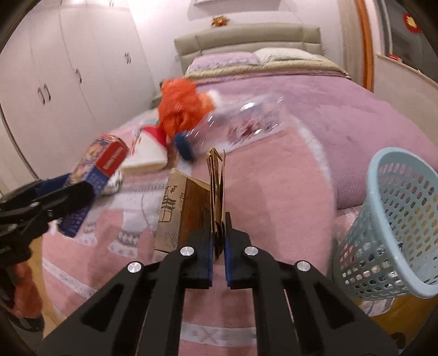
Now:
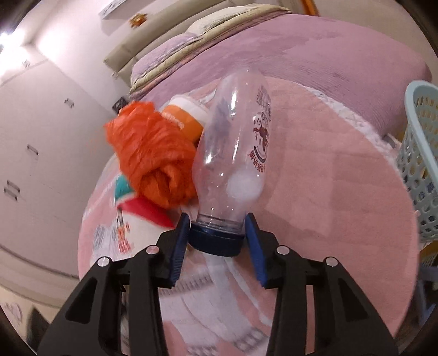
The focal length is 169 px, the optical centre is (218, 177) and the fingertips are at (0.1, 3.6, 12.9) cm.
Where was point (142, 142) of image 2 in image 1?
[179, 96]
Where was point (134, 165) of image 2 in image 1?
[169, 106]
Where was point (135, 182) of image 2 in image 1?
[163, 116]
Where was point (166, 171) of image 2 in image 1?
[183, 115]
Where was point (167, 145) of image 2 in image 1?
[192, 104]
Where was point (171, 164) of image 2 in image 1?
[187, 113]
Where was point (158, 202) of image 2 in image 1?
[168, 132]
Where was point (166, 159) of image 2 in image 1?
[187, 108]
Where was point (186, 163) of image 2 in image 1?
[195, 117]
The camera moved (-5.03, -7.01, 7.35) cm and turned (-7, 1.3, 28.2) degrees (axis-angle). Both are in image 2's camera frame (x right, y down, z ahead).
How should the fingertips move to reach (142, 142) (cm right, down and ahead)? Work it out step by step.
Match in image 1: (179, 96)
Lens distortion: too large to triangulate
Depth by eye ≈ 12.5 cm
Right of the camera ≈ -6.2 cm
Down from the camera ≈ -2.8 cm
From the fingertips = (right, down, depth) − fingertips = (-6.2, -2.8, 12.5) − (0.1, 3.6, 12.9) = (-6.3, -6.4, -0.4) cm
Between the fingers? no
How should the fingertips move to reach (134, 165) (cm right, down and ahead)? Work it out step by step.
Match in image 1: (169, 106)
Lens distortion: too large to triangulate
Depth by eye ≈ 13.0 cm
Right of the camera ≈ -7.1 cm
Down from the camera ≈ -1.0 cm
From the fingertips = (right, down, depth) − fingertips = (-7.1, -1.0, 13.0) − (0.1, 3.6, 12.9) = (-7.2, -4.6, 0.1) cm
Between the fingers? no
